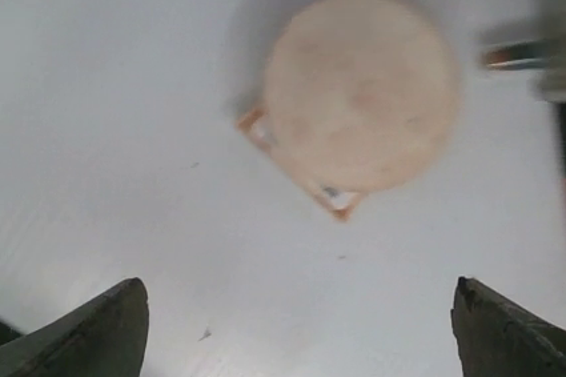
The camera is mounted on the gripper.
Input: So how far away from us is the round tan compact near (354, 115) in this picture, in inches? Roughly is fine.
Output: It's roughly 10 in from the lens.
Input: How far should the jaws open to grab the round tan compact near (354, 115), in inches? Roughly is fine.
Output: Just about 4 in.
